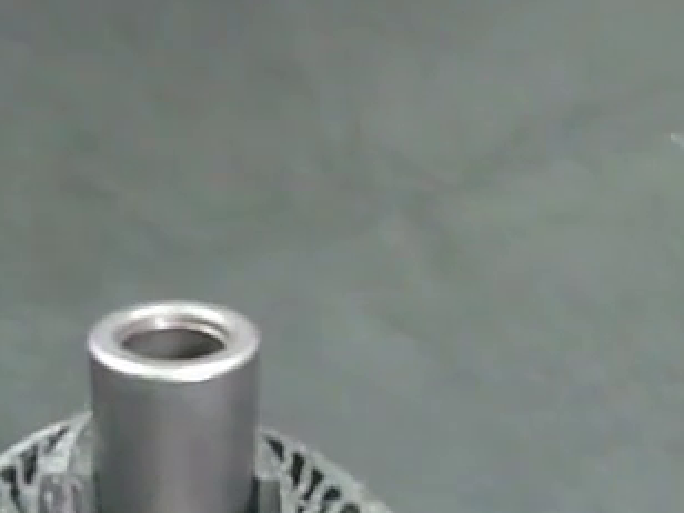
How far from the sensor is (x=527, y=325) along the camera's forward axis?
0.797 feet

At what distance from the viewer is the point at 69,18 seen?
283mm

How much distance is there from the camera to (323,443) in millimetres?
228

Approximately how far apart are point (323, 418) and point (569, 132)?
98 mm

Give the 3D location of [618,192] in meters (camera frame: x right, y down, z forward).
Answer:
(0.066, -0.016, 0.259)

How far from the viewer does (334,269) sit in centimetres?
24.8

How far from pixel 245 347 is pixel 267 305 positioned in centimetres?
12.9

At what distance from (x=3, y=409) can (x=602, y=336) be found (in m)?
0.14

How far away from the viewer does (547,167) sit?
262 mm

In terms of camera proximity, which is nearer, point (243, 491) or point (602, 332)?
point (243, 491)

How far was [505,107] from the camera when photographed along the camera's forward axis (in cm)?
27.0

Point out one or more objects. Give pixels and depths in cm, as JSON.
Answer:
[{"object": "upright dark sleeve", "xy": [174, 407], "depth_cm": 10.8}]

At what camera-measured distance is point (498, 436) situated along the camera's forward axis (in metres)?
0.23

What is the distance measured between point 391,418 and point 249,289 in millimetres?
46

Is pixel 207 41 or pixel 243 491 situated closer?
pixel 243 491

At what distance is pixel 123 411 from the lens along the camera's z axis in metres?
0.11

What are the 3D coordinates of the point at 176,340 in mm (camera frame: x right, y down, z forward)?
(-20, 10, 122)
